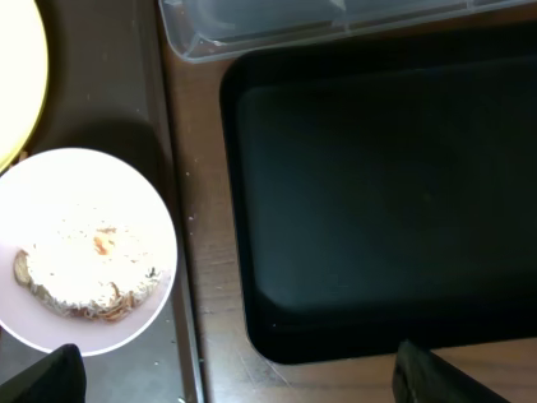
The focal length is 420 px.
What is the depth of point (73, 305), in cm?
27.2
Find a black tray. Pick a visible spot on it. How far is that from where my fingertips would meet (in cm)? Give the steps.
Where the fingertips would meet: at (230, 379), depth ~ 9.5 cm
Black tray: at (434, 152), depth ~ 28.0 cm
Forward = object depth - fingertip depth = 28.0 - 9.5 = 18.5 cm
Right of the fingertips ~ 13.9 cm
Down from the fingertips ~ -8.6 cm
Total distance = sqrt(forward**2 + right**2 + down**2) = sqrt(18.5**2 + 13.9**2 + (-8.6)**2) = 24.7 cm
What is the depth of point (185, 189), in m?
0.284
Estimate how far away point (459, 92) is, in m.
0.279
